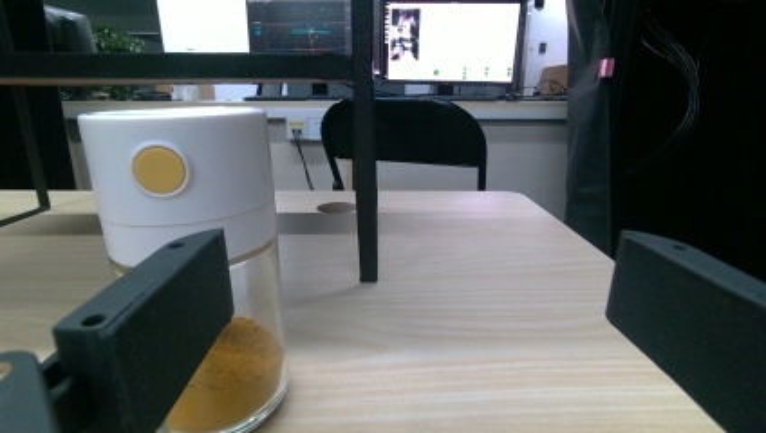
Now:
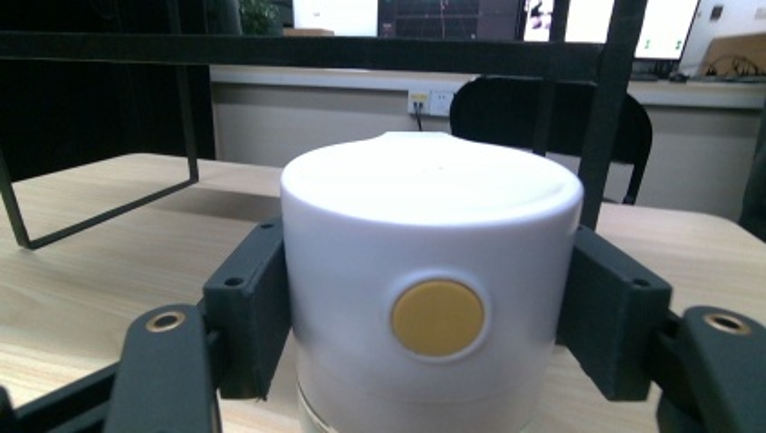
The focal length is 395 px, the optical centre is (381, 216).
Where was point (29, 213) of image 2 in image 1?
out of view
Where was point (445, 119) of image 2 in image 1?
[320, 143]
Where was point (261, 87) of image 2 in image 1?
hidden
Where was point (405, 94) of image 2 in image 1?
[283, 122]
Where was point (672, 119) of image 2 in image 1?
[510, 131]
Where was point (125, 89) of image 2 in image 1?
out of view
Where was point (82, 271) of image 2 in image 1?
out of view
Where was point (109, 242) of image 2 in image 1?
out of view
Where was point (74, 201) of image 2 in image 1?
out of view
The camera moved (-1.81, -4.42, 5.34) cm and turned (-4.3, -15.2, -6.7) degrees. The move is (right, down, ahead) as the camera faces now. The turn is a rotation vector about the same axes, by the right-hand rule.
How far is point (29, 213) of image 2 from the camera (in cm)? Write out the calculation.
In image 1: out of view, so can't triangulate
Estimated depth: about 41.1 cm
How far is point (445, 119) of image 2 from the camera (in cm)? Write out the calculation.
In image 1: (320, 143)
Lens distortion: small
Corrected for the turn = (320, 143) rotated by (4.3, 15.2, 6.7) degrees = (436, 111)
Parallax in x = 436 - 445 = -9 px, too small to triangulate
Estimated depth: about 152.2 cm
